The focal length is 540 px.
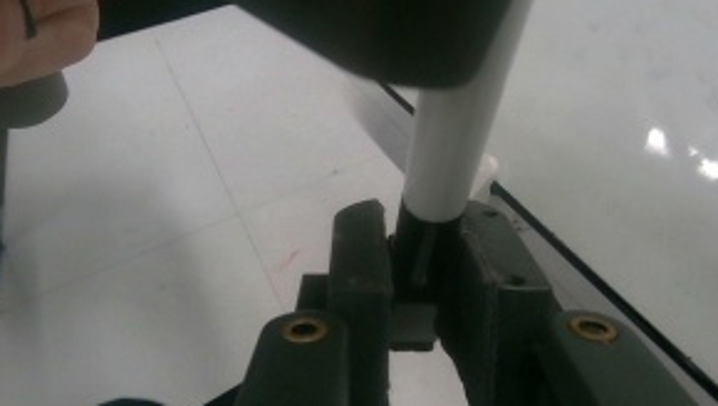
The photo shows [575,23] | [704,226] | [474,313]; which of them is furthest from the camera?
[575,23]

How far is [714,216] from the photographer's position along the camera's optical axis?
13.9 cm

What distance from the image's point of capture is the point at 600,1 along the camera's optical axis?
18.5 cm

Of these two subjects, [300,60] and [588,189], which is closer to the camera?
[588,189]

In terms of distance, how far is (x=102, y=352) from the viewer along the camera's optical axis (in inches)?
7.96

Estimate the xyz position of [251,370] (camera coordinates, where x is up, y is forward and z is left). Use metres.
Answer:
(-0.020, 0.063, 0.013)

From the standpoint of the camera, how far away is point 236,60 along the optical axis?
0.36 m

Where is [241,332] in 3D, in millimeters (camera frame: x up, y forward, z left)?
(-48, 199, 44)

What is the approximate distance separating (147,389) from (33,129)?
0.22 m

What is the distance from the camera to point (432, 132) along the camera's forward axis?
7.6 cm

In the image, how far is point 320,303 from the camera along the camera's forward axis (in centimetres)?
8.4

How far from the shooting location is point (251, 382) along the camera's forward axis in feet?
0.20

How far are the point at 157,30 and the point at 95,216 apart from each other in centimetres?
20.6

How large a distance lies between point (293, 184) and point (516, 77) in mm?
114

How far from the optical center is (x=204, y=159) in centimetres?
28.6

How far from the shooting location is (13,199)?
0.28 metres

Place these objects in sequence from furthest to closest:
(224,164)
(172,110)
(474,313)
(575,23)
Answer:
(172,110), (224,164), (575,23), (474,313)

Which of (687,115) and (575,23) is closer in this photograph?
(687,115)

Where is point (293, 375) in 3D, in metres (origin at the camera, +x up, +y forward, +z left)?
(-0.020, 0.062, 0.008)

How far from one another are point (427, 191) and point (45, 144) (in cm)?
30.4

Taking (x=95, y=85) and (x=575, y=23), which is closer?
(x=575, y=23)

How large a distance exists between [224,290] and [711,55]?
185mm
